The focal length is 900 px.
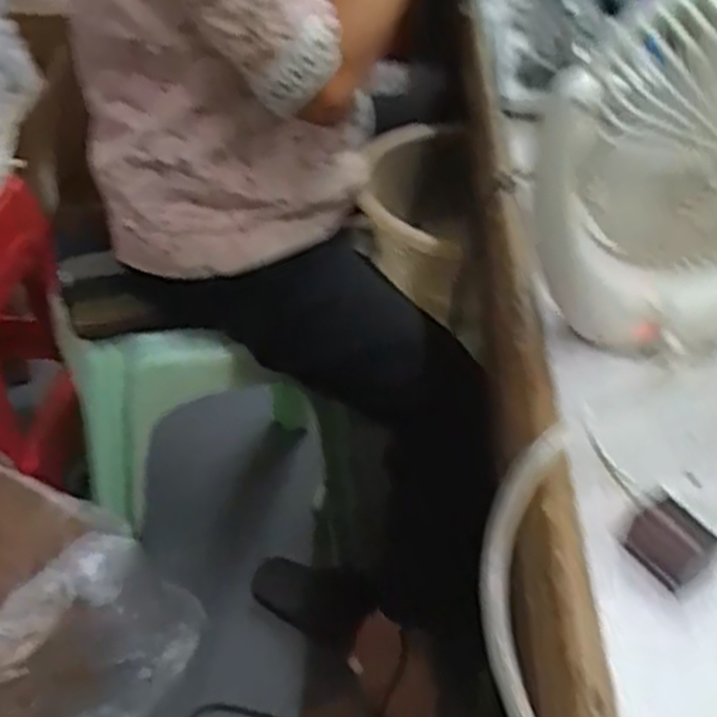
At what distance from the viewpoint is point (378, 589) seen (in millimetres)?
1119

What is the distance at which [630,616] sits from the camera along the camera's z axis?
388mm

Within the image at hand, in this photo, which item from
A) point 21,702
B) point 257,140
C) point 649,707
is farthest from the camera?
point 257,140

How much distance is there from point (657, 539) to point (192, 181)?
22.93 inches

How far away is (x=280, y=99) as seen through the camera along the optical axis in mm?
706

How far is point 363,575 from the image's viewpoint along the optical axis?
116.9 cm

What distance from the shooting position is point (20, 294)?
128.5cm

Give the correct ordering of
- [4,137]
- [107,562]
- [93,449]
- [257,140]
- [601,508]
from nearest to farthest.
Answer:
[601,508] → [107,562] → [257,140] → [93,449] → [4,137]

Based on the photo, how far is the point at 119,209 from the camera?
890 millimetres

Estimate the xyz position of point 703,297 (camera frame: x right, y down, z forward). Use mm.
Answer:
(209, -37, 530)

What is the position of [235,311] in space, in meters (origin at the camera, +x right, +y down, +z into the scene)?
(-0.126, -0.049, 0.935)

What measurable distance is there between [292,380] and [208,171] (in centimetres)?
24.2

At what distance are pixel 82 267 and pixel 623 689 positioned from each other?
84.4 centimetres

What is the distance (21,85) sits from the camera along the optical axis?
142.2cm

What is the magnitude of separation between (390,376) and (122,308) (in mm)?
294

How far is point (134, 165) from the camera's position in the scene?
2.808ft

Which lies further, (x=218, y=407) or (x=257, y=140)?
(x=218, y=407)

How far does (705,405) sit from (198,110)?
20.81 inches

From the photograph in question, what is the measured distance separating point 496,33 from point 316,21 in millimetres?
329

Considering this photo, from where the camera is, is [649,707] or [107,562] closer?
[649,707]

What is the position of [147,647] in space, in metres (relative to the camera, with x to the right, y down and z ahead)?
(-0.168, 0.231, 0.758)

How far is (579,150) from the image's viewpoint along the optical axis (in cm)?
44.5

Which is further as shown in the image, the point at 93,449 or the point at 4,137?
the point at 4,137
